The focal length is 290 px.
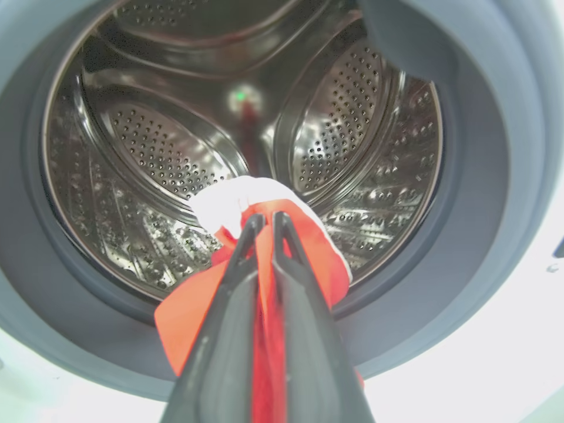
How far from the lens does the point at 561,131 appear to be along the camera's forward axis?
0.430 ft

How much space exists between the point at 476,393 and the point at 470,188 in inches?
7.65

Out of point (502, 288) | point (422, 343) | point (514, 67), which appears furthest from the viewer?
point (422, 343)

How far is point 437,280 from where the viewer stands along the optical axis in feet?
0.804

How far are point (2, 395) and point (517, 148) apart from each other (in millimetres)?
388

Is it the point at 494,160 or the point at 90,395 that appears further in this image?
the point at 90,395

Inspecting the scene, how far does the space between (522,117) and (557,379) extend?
0.242 metres

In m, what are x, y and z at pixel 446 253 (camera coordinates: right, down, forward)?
(0.136, 0.035, 0.241)

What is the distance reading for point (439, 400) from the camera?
277 millimetres

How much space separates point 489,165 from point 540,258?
0.067 meters

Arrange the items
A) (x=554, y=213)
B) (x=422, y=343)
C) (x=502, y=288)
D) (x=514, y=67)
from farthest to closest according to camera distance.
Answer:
(x=422, y=343) > (x=502, y=288) > (x=554, y=213) > (x=514, y=67)

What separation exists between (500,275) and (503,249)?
0.74 inches

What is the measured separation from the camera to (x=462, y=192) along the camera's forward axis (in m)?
0.223

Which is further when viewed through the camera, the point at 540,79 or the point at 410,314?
the point at 410,314

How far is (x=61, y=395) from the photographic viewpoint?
235 mm

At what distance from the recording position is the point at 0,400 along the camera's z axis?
0.211 meters

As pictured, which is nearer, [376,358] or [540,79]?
[540,79]

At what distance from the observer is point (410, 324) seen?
9.93 inches

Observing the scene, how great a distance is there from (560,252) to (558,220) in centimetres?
3.0

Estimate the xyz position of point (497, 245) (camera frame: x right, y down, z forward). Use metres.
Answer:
(0.140, 0.022, 0.189)

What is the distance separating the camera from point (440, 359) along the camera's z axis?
24.1 cm

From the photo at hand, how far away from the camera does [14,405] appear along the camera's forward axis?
21.8cm

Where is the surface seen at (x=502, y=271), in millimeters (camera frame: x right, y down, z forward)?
(143, 39, 188)
